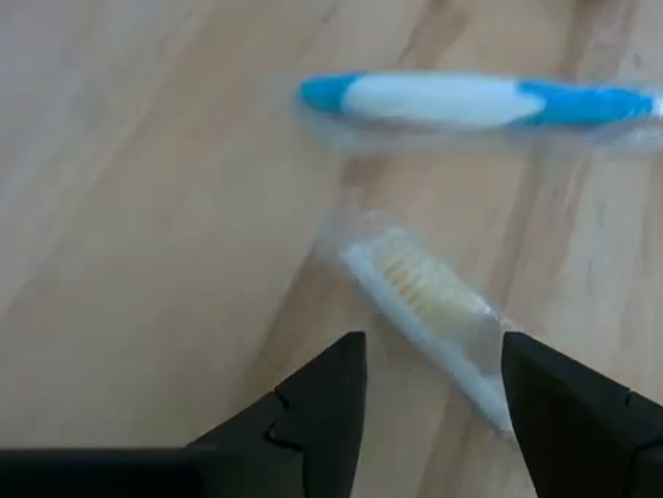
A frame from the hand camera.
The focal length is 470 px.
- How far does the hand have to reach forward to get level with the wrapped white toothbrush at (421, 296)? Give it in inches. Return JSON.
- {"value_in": 0.3}
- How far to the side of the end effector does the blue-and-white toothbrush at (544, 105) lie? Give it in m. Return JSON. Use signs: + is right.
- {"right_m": 0.034}
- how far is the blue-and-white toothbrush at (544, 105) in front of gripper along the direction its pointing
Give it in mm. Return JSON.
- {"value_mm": 43}
